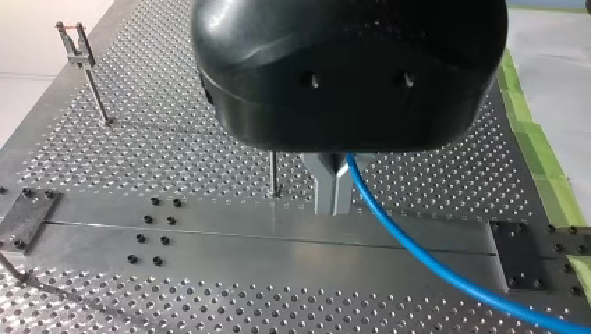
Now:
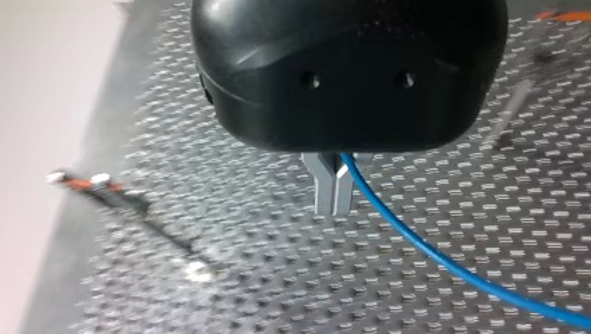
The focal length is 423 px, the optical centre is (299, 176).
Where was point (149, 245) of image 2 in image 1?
out of view
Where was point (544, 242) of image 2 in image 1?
out of view
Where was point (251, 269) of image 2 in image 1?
out of view
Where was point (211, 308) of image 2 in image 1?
out of view
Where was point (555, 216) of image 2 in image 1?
out of view
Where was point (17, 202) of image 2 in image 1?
out of view
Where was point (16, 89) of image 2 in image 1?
out of view
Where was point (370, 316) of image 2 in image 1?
out of view
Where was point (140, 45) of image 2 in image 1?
out of view
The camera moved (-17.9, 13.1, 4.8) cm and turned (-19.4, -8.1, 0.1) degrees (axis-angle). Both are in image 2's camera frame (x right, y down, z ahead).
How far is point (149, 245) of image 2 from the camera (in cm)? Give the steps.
Match in image 1: out of view, so can't triangulate
Depth by eye ≈ 39.5 cm
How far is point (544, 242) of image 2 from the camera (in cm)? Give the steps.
Match in image 1: out of view, so can't triangulate
Depth by eye ≈ 36.2 cm
